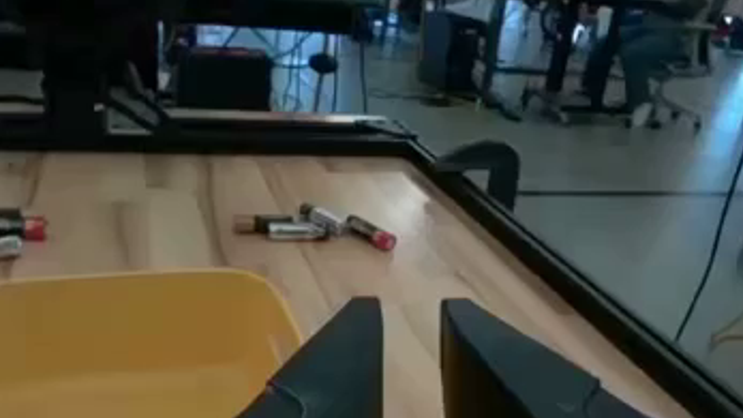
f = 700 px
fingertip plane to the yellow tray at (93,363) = 22 centimeters
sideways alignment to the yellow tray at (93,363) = 14 centimeters left
